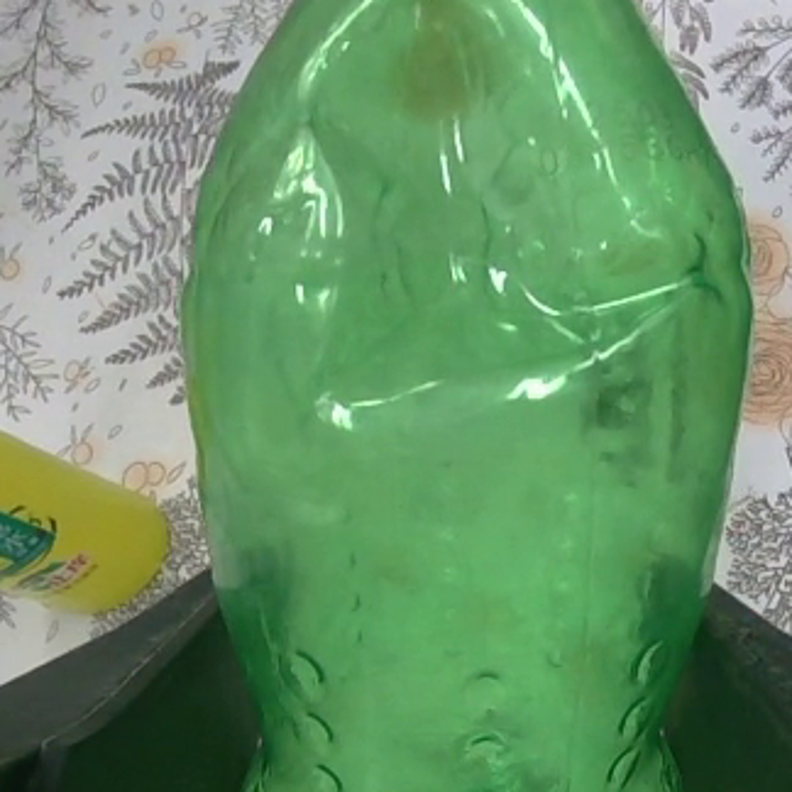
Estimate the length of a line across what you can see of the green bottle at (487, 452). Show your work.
Real span ≈ 5.5 cm
Opposite edges: (199, 452), (732, 452)
Span in pixels = 732 − 199 = 533 px
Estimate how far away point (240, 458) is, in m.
0.092
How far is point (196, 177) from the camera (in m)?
0.377
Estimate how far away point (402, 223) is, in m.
0.087
